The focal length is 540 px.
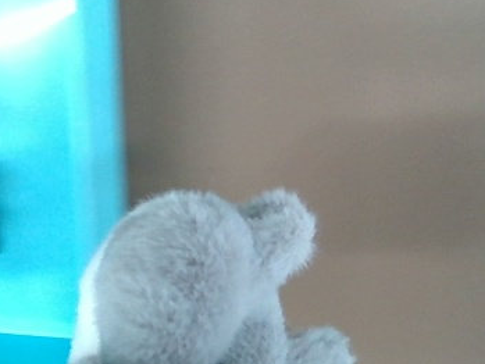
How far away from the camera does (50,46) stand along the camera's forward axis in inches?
14.55

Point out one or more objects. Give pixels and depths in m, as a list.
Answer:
- grey plush toy (184,285): 0.130 m

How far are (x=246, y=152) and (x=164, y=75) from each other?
0.259 ft

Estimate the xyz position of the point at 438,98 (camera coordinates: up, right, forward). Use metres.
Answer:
(0.056, 0.130, 0.368)

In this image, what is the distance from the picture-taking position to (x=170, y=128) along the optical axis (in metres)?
0.383

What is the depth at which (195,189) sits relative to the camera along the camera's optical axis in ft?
1.302

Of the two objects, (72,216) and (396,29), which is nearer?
(396,29)

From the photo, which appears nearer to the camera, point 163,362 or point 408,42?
point 163,362

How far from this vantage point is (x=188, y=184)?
15.58 inches

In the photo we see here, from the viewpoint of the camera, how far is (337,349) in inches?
7.83

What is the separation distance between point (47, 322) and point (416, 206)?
30.7cm

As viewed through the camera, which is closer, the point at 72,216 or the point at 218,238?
the point at 218,238

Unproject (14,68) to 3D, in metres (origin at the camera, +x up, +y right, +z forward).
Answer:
(0.082, -0.165, 0.376)

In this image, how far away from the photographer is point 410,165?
1.258ft

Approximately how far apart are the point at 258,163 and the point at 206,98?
59mm

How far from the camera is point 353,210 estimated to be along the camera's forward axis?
0.396 metres

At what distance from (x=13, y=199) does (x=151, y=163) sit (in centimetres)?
11.7

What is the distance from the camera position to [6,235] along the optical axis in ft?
1.376
